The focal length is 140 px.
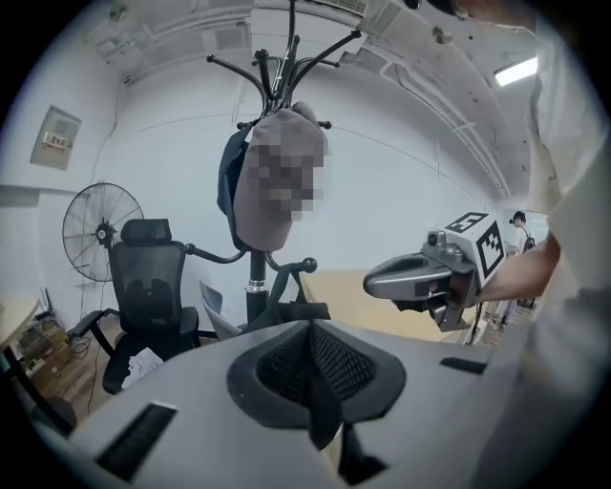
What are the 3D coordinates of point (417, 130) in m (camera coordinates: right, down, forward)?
(1.486, -1.545, 1.326)

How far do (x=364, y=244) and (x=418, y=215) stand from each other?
34.52 inches

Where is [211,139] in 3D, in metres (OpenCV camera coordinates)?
(-0.828, -0.921, 0.950)

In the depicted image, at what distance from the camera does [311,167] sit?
7.38 inches

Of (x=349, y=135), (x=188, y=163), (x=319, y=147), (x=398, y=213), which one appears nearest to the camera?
(x=319, y=147)

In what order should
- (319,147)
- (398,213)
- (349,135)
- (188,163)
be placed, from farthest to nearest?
1. (398,213)
2. (349,135)
3. (188,163)
4. (319,147)

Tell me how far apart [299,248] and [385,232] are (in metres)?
0.931

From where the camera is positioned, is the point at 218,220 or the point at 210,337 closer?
the point at 218,220

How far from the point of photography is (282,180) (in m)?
0.194

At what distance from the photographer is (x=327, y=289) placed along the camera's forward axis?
94.5 cm

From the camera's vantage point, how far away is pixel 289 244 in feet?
4.054

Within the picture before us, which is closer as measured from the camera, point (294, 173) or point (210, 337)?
point (294, 173)

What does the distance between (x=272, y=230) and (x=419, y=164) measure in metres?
2.126

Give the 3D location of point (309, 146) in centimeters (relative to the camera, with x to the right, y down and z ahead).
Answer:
(0.5, -14.2, 18.3)

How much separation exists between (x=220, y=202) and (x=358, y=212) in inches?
50.20

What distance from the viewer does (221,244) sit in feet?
3.631

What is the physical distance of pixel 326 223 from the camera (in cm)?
127.5

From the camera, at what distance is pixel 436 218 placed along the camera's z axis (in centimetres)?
156.9

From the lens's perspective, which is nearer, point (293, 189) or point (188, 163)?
point (293, 189)

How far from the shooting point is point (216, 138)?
3.138 feet

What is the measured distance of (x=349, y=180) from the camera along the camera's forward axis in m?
1.256

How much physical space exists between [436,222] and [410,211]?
588mm

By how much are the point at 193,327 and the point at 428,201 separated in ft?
8.143
